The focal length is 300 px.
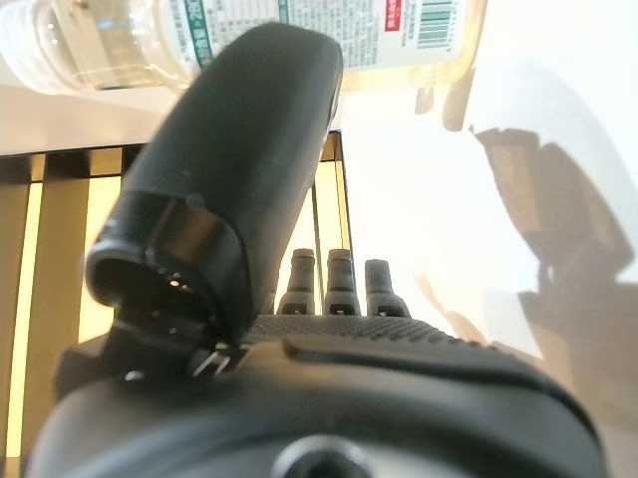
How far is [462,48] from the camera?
0.13 m

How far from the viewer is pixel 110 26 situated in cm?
12.8

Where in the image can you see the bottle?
[399, 39]

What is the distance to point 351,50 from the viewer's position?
0.13m
